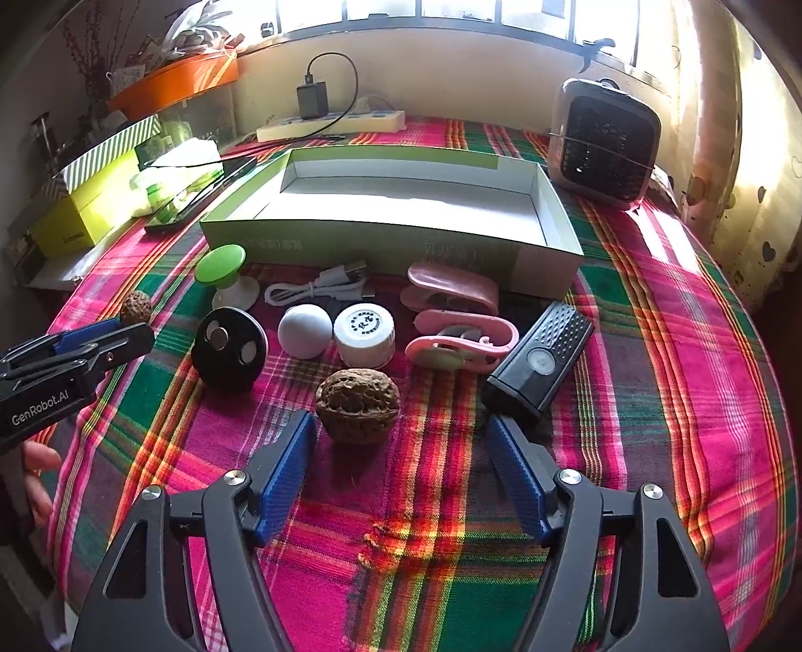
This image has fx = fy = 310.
depth of the white ball
Use cm. Digits only.
13.2
Jaw opening for the wider walnut in cm? Digits only.
3.1
Estimate, in the real 3D scene, the distance from the small heater near (604, 145) to the black disc near (229, 348). Use cm. Digits only.
34.8
depth of the open green box
Use cm. Digits only.
15.7
Distance of the green-topped stand near (221, 263) relative to the open green box near (391, 240) in cm? Digits only.
9.6
What's the depth to the black disc in cm? Digits only.
12.6
Between the small heater and the white cap, which is nearer the lens?
white cap
For the log: distance between the white cap near (365, 335) and the white ball near (305, 331) in cm? Digits only.
2.7
